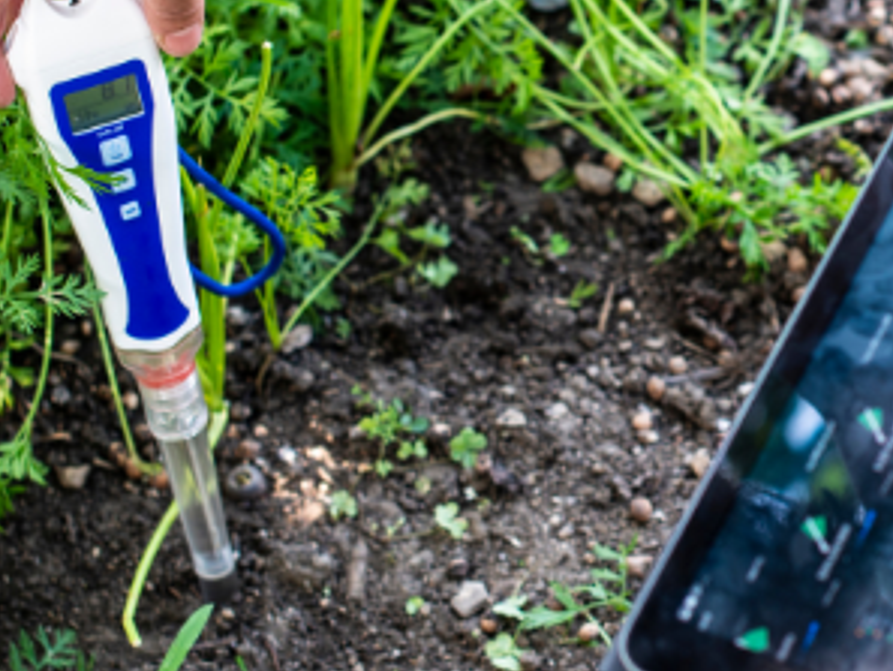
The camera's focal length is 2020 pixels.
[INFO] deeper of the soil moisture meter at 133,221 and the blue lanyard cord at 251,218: the blue lanyard cord
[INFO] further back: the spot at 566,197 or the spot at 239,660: the spot at 566,197
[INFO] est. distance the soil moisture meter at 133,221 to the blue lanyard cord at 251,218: 8.8 centimeters
